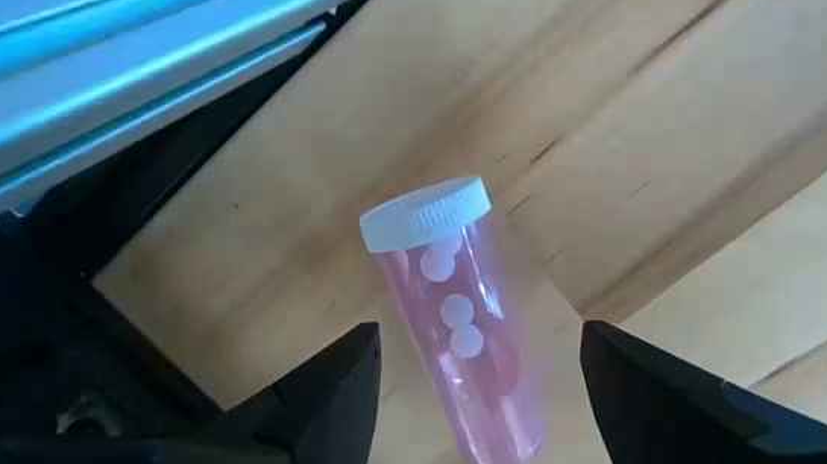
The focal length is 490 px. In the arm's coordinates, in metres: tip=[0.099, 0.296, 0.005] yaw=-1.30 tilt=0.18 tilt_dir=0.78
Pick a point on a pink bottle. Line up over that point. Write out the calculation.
Pink bottle: at (455, 340)
Where the gripper would land: (489, 323)
Error right in the image ≈ -0.008 m
Error up in the image ≈ -0.004 m
Image right, in the arm's axes = (cos(yaw), sin(yaw)) = (cos(-1.30), sin(-1.30)) = (0.267, -0.964)
Image up, in the arm's axes = (-sin(yaw), cos(yaw)) = (0.964, 0.267)
Move = error right * image right + error up * image up = -0.008 * (0.267, -0.964) + (-0.004) * (0.964, 0.267) = (-0.006, 0.007) m
Goal = tip + move = (0.099, 0.296) + (-0.006, 0.007) = (0.093, 0.303) m
Distance to move = sqrt((-0.006)^2 + 0.007^2) = 0.009 m
Lined up before moving (within 0.02 m)? 0.009 < 0.02, so yes
